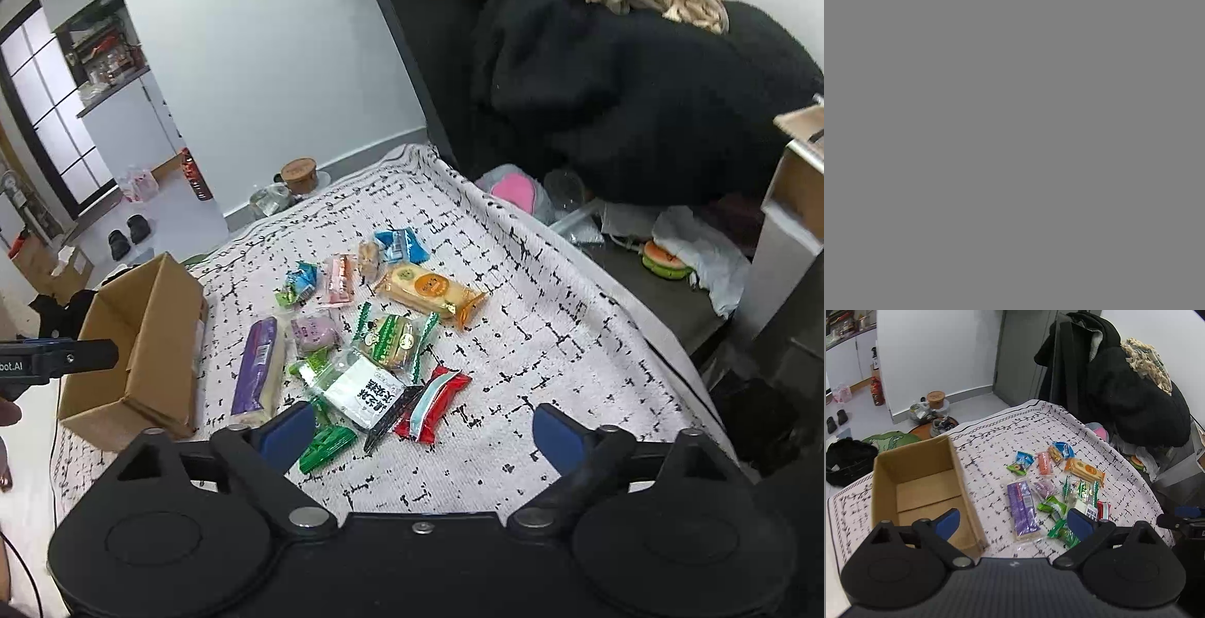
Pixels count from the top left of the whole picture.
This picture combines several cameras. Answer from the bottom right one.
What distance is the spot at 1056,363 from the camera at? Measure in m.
0.492 m from the camera.

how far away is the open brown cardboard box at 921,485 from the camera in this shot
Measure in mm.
About 332 mm from the camera.

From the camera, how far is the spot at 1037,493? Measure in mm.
Depth: 345 mm.

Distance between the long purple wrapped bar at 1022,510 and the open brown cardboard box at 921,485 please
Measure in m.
Approximately 0.215 m.

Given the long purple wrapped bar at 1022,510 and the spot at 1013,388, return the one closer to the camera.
The long purple wrapped bar at 1022,510 is closer to the camera.

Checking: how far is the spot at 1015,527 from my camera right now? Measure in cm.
Roughly 31.5 cm.

